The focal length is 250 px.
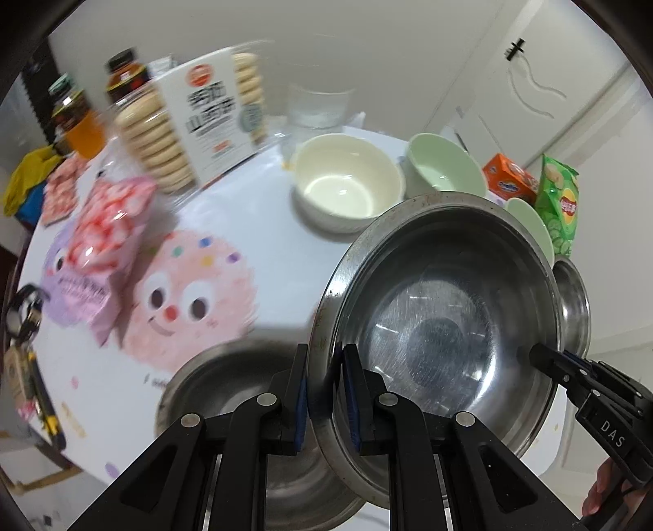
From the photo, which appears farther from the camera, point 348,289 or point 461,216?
point 461,216

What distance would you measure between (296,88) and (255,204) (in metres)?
0.13

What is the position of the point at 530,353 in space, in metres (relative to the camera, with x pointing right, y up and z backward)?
(0.151, -0.050, -0.137)

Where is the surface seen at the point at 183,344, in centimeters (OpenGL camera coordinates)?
(-13.8, -5.5, -20.7)

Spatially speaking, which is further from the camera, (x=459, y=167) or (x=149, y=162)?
(x=459, y=167)

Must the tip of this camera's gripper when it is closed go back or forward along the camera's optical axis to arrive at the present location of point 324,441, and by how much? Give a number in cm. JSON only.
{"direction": "back", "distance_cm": 4.0}

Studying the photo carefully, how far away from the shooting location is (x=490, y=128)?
3.707 ft

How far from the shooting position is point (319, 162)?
268 mm

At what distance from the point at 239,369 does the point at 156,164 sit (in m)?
0.23

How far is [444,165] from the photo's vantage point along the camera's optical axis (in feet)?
1.00

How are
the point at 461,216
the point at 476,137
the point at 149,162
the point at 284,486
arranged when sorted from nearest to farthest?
1. the point at 461,216
2. the point at 284,486
3. the point at 149,162
4. the point at 476,137

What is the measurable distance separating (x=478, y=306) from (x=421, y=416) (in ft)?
0.41

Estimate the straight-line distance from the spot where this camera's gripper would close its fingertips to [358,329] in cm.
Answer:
2.1

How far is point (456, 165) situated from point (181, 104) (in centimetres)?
34.6

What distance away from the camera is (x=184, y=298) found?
0.22 meters

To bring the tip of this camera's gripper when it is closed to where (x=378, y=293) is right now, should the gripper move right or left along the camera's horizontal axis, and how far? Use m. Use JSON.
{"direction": "right", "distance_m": 0.029}

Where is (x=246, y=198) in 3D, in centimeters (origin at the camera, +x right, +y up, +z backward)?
(-9.0, 9.6, -25.5)

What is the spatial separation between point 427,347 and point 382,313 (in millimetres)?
38

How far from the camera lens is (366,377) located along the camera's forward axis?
0.302ft

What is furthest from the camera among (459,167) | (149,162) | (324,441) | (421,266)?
(459,167)

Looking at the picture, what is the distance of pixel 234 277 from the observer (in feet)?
0.74

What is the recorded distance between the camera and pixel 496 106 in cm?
101.6

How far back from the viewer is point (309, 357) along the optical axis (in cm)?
10.1

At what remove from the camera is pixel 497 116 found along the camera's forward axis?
3.416 feet

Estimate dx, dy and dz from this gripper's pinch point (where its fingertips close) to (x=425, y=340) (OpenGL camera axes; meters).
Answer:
(0.062, 0.001, -0.018)

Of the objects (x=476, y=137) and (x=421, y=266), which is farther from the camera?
(x=476, y=137)

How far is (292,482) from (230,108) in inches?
14.64
